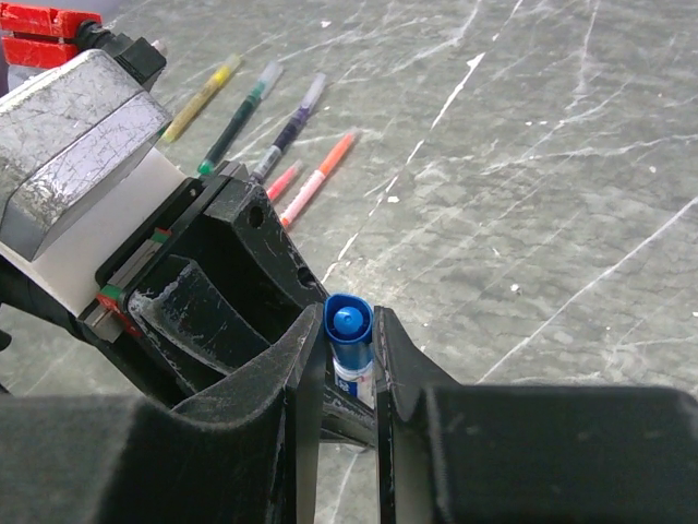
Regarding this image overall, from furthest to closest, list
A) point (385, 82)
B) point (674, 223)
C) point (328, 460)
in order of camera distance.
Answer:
point (385, 82), point (674, 223), point (328, 460)

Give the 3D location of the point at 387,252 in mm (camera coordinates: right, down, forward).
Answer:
(27, -6, 325)

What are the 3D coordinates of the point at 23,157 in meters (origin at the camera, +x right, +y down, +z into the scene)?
(-0.068, -0.022, 0.101)

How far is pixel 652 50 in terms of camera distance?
1.202 feet

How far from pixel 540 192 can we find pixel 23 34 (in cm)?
29.1

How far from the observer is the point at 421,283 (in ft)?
1.003

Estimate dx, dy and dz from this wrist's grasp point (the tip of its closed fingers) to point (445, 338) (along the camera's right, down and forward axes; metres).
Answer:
(0.057, 0.028, 0.132)

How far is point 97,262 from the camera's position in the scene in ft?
0.485

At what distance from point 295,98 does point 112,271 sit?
329 millimetres

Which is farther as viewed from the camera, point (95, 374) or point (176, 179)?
point (95, 374)

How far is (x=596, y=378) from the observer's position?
0.248m

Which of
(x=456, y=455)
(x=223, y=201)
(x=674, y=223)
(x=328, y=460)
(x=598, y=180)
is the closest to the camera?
(x=456, y=455)

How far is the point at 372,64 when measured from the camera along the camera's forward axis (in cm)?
43.9

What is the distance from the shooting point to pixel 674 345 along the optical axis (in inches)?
9.73

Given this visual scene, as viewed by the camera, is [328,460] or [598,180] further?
[598,180]

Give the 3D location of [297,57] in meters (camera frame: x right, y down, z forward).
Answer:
(-0.052, -0.205, 0.476)

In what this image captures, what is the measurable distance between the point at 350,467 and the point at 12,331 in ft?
0.944

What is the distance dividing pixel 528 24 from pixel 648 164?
7.43 inches

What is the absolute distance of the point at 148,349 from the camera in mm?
165

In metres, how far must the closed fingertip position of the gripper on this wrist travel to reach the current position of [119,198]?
0.082

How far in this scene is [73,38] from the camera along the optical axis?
0.124 meters

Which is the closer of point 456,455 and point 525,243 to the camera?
point 456,455

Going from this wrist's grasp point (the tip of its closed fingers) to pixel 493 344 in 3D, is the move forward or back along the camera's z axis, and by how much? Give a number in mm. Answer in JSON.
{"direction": "forward", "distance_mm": 123}

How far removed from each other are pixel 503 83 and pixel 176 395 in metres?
0.344

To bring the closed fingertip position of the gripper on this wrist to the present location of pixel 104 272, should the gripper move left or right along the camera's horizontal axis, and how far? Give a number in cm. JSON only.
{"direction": "left", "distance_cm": 7.6}

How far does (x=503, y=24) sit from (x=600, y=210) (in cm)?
22.5

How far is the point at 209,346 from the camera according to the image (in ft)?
0.503
